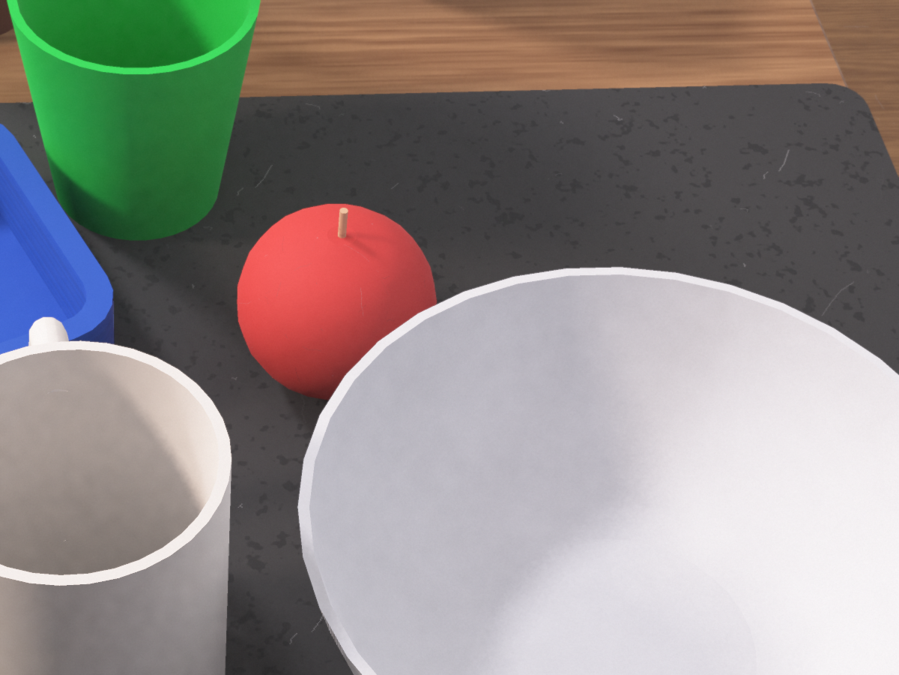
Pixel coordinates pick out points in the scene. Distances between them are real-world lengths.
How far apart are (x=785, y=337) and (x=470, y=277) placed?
12.7cm

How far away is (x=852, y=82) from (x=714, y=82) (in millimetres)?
1467

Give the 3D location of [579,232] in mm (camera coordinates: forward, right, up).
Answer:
(744, 45, 36)

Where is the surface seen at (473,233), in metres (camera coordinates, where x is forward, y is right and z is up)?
(0.739, 0.008, 0.035)

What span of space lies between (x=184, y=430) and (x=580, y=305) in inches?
5.55

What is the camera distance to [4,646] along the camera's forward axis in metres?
0.52

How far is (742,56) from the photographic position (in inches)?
32.31

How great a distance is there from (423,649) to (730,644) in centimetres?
9.0

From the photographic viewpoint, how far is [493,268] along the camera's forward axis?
2.387ft

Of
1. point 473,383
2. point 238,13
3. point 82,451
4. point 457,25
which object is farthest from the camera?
point 457,25

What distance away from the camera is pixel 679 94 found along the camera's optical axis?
80.1cm

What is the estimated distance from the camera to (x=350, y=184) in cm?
75.0

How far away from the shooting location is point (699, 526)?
2.130 feet

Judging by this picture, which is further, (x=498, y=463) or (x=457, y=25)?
(x=457, y=25)

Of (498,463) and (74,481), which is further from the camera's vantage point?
(498,463)

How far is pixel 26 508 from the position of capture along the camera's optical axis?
1.940 feet

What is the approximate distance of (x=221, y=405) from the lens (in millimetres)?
674
